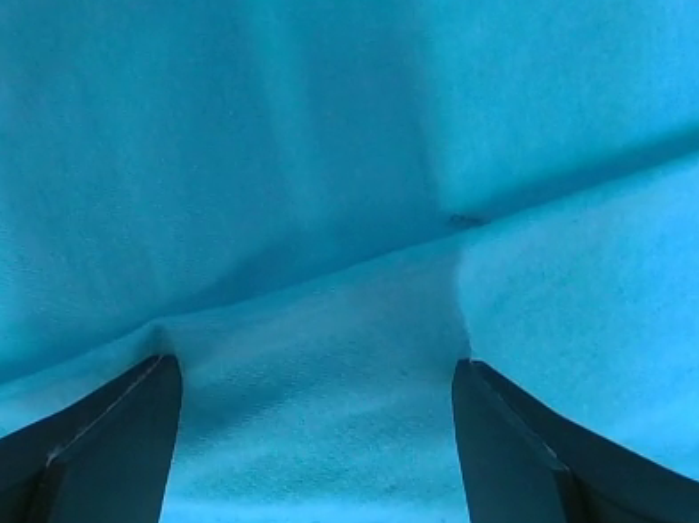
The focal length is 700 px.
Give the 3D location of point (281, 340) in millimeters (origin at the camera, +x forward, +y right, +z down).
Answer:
(147, -14, 17)

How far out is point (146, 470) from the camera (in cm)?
12.5

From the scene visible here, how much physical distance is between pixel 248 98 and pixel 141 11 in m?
0.02

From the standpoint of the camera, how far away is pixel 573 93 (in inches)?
5.22

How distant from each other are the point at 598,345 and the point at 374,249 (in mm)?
57

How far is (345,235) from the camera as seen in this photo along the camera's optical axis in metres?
0.14

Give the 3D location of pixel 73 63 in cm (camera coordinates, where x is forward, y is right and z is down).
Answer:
(12.1, -4.8, -3.5)

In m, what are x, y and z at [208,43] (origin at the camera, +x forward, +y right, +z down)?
(0.122, -0.025, -0.038)

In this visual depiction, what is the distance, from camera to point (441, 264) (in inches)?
5.64

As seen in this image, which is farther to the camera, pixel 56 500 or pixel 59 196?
pixel 59 196

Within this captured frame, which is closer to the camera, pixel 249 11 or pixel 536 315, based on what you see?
pixel 249 11

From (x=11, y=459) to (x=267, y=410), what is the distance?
72 mm

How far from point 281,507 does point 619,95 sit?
117 mm

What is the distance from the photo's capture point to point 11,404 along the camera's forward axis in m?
0.15

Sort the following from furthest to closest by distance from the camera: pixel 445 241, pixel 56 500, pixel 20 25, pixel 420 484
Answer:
pixel 420 484
pixel 445 241
pixel 20 25
pixel 56 500

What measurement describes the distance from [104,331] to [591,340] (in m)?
0.11

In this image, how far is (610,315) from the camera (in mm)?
153

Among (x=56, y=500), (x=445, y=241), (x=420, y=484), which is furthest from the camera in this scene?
(x=420, y=484)

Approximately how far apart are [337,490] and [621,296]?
7.8cm

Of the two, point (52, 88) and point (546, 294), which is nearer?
point (52, 88)

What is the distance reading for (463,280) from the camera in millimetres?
145

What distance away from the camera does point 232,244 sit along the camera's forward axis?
5.43 inches

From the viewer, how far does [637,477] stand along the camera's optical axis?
0.278 ft
